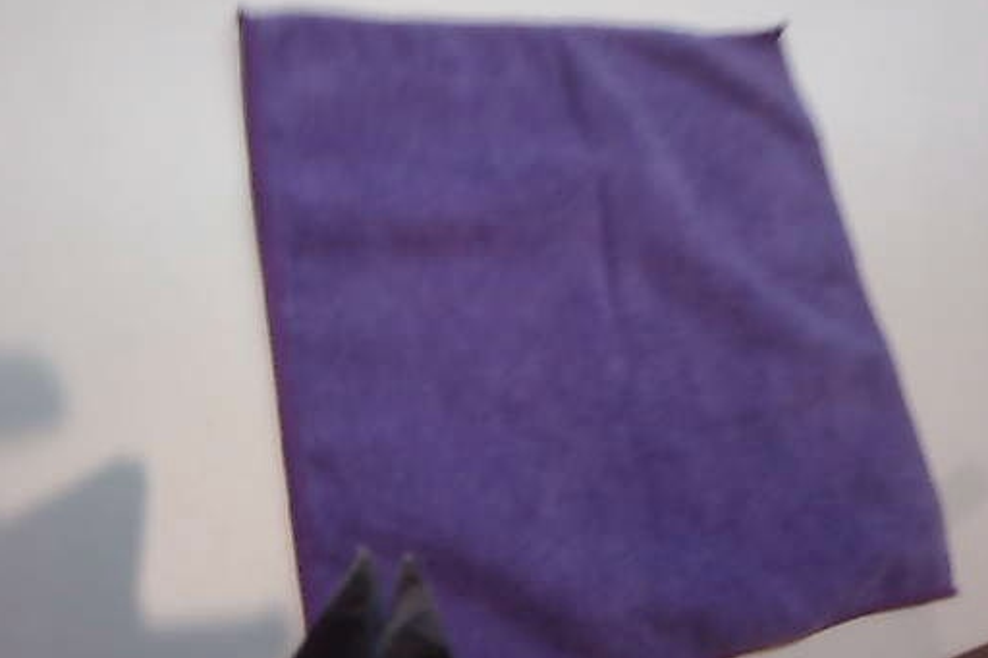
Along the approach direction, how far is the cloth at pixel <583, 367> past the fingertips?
Something like 231 millimetres.

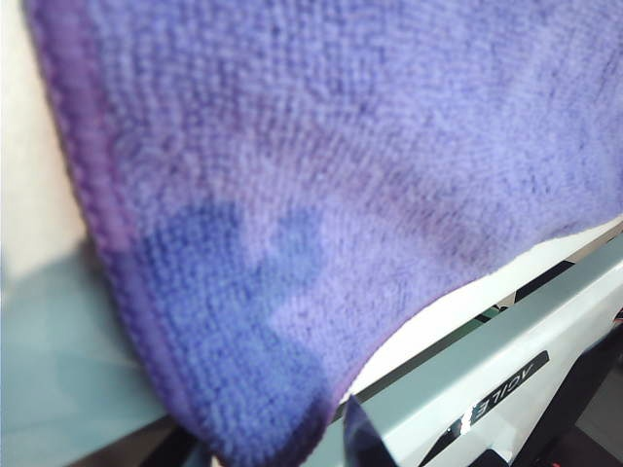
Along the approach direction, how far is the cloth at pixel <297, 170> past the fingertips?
Something like 9 millimetres.

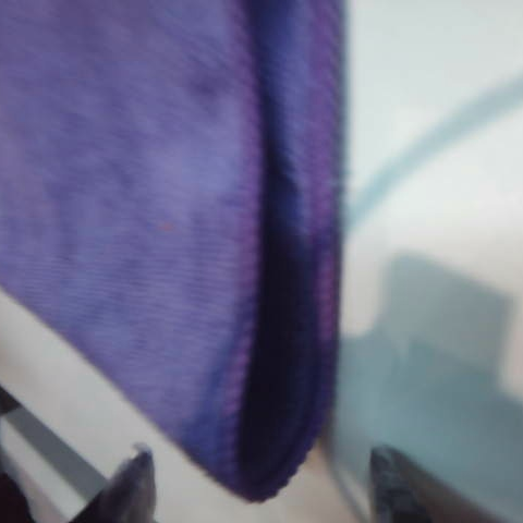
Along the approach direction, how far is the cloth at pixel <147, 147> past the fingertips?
Something like 54 millimetres.

